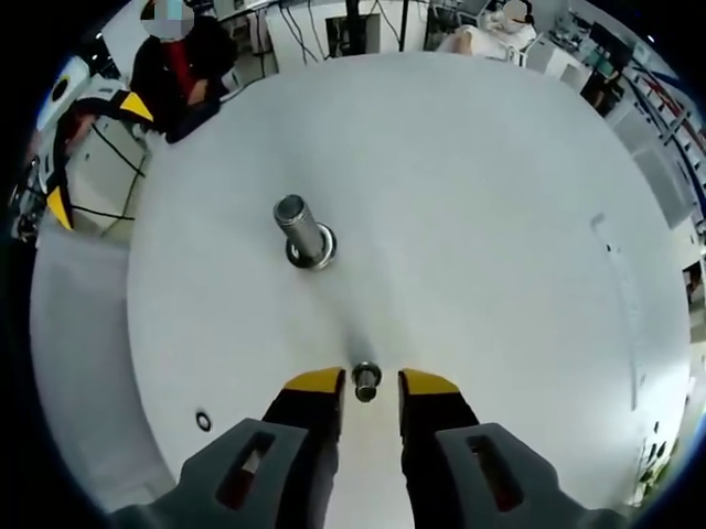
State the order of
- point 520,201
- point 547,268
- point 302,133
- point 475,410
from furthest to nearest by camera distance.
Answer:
point 302,133, point 520,201, point 547,268, point 475,410

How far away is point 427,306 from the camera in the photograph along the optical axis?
6.45 inches

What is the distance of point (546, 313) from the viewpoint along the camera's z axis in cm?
15.6

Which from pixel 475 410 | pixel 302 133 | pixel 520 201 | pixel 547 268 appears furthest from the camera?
pixel 302 133

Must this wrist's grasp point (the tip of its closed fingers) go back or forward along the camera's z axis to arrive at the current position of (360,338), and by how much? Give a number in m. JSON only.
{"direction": "forward", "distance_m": 0.033}

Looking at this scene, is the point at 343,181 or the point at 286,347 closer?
the point at 286,347

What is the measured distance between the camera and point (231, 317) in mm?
165

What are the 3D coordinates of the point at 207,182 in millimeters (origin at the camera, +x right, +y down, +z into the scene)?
(-175, -99, 213)

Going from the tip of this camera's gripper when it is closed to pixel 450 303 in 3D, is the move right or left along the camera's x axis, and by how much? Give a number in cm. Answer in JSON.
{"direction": "right", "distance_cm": 6.2}

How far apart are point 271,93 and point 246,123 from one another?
8.2 cm

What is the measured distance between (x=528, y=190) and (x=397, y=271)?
0.586 ft

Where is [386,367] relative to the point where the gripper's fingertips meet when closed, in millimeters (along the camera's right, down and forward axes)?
(14, 7, 26)

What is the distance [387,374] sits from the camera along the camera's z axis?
0.150m

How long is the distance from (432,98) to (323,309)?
299 millimetres

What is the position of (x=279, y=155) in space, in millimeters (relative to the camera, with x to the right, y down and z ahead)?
(-86, -119, 216)

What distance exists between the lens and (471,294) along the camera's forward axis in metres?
0.165

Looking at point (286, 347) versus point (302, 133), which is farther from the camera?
point (302, 133)

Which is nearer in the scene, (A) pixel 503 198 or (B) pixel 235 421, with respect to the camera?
(B) pixel 235 421

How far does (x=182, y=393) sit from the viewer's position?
14.4 cm

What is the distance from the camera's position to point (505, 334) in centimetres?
15.4

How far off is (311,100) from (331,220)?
0.655ft

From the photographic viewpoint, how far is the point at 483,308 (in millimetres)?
161

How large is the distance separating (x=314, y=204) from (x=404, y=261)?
3.54 inches

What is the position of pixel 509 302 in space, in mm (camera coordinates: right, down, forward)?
(120, 27, 161)

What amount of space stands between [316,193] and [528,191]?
221 millimetres

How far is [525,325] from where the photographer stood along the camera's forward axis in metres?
0.155

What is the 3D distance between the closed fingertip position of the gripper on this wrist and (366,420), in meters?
0.047
